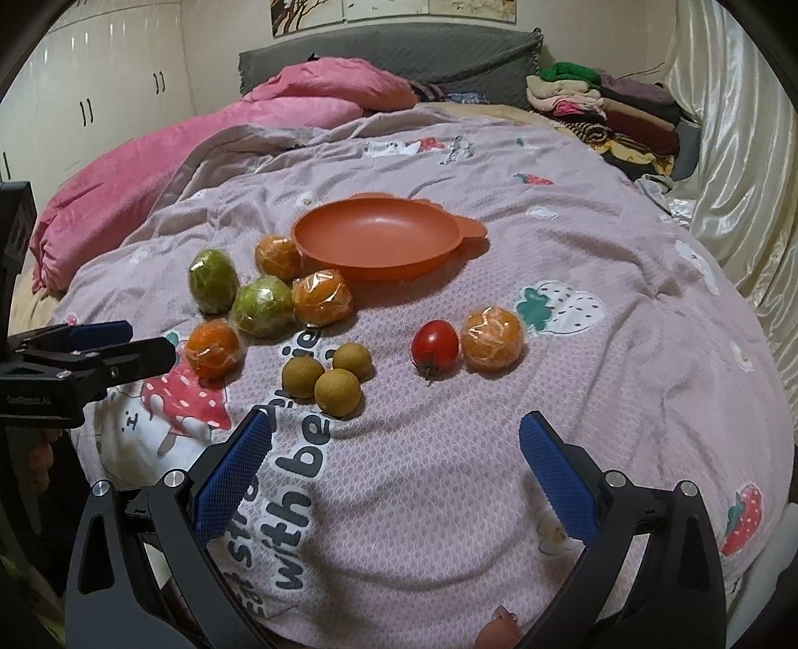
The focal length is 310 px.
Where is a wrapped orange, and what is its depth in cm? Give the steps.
Pixel: (493, 338)
Endpoints: (492, 306), (492, 373)
Apparent size = 373 - 306 = 67 px
Physical size ≈ 3.8 cm
Depth = focal length · physical size / apparent size = 310 · 3.8 / 67 = 17.6 cm
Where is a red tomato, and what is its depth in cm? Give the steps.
Pixel: (434, 346)
Endpoints: (434, 319), (434, 377)
Apparent size = 377 - 319 = 58 px
Physical size ≈ 3.4 cm
Depth = focal length · physical size / apparent size = 310 · 3.4 / 58 = 18.2 cm
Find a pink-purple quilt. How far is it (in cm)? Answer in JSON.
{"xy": [574, 280], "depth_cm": 21.8}
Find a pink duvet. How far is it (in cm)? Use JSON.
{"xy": [175, 150], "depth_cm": 37.1}
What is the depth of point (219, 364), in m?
0.17
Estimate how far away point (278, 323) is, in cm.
20.0
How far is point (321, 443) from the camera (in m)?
0.15
